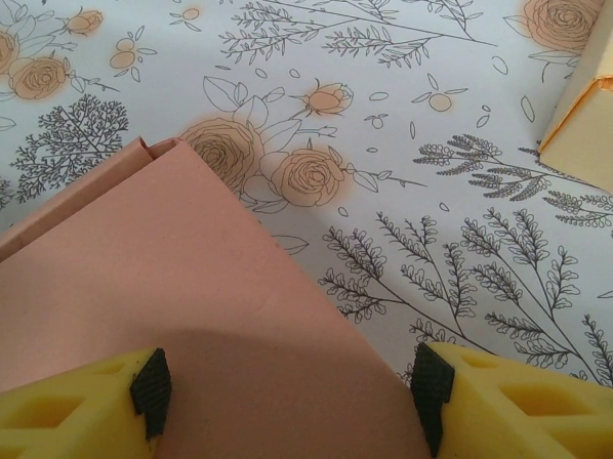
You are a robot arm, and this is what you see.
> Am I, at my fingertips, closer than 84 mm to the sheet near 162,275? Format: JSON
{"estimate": true}
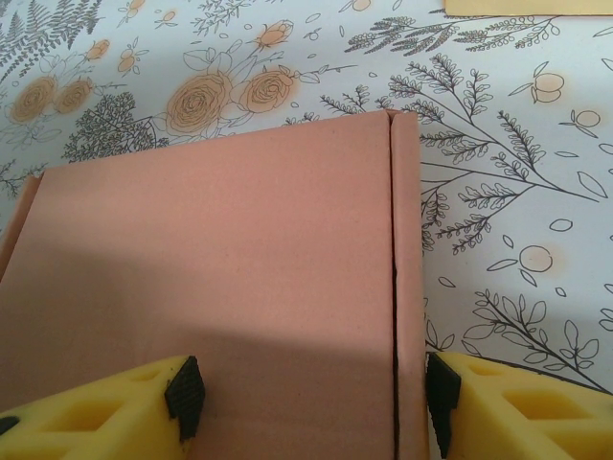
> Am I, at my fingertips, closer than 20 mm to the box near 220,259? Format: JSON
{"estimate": false}
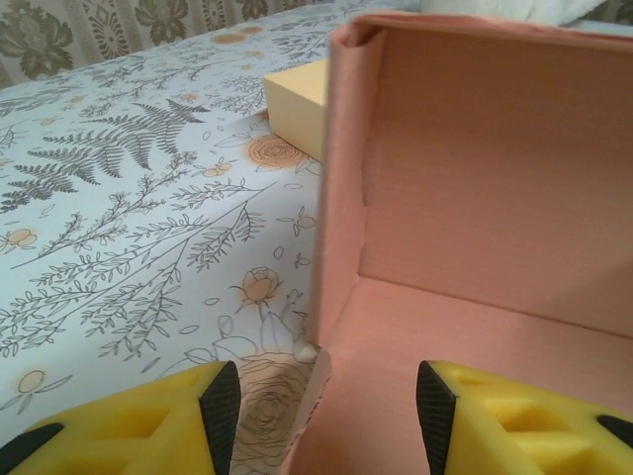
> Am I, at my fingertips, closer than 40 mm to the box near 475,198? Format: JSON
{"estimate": false}
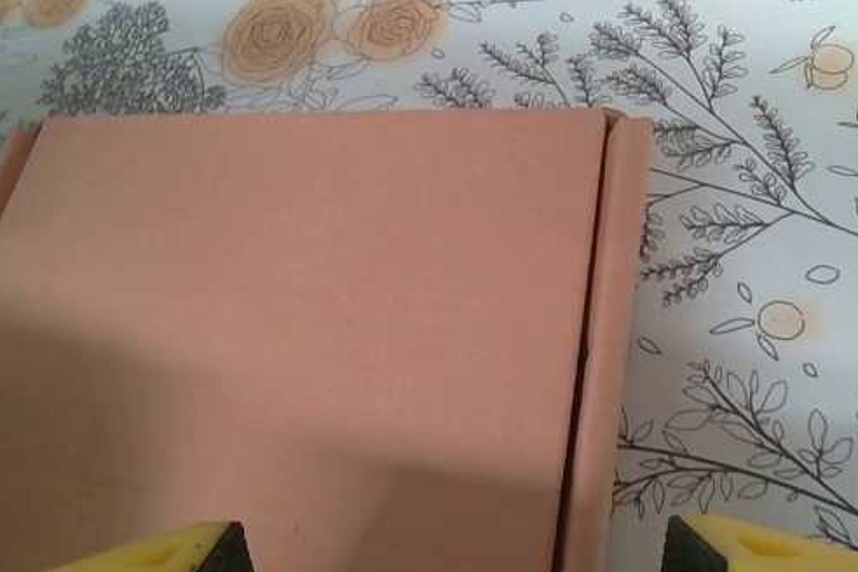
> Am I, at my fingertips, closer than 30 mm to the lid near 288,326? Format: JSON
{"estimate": false}
